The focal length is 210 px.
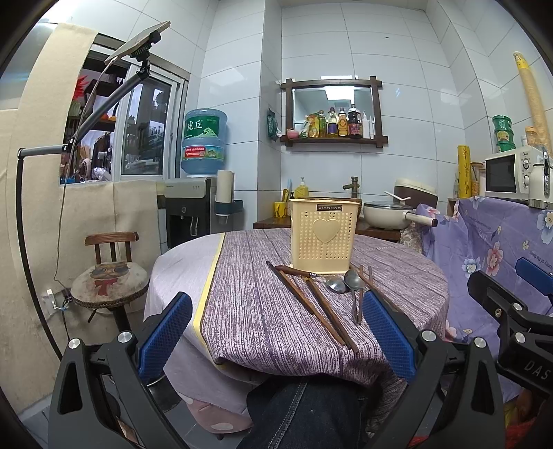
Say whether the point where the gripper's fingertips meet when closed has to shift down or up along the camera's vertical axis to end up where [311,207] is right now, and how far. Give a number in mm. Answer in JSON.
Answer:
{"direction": "up", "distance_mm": 83}

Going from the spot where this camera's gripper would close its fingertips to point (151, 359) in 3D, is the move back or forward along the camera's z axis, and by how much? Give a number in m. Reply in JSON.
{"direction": "back", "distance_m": 0.069}

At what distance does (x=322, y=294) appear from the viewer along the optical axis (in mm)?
354

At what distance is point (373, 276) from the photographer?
16.88 inches

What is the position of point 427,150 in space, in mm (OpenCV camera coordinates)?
(1083, -583, 1161)

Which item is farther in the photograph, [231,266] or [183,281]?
[231,266]

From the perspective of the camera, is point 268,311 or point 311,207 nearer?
point 268,311

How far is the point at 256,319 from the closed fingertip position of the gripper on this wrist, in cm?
17.0

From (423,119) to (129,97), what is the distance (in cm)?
190.9

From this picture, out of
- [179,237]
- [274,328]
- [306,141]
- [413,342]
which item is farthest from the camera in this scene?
[306,141]

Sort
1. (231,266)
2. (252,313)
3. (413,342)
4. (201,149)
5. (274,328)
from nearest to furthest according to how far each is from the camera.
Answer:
(413,342) → (274,328) → (252,313) → (231,266) → (201,149)

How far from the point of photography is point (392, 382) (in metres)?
0.214

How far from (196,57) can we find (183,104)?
1.473ft

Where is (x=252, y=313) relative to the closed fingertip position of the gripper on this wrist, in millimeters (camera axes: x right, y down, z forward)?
(-36, 84, 161)

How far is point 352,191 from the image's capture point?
1.335 meters

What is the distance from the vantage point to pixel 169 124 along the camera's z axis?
1.098 m

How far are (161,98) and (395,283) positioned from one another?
1.507 metres

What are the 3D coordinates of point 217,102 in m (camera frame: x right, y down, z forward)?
(-0.402, -0.879, 1.204)

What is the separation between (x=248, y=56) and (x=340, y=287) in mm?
1515

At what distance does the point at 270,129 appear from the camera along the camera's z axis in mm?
1242

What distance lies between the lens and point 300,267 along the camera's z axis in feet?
1.453

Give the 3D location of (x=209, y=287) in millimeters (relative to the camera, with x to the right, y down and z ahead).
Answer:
(-122, 102, 364)

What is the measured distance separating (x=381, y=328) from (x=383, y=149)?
4.991 feet

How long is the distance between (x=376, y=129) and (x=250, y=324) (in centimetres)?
148.6

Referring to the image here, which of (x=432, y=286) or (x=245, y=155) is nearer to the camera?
(x=432, y=286)

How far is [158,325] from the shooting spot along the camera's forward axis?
0.245 feet

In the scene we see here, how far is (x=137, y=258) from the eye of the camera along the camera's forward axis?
37.68 inches
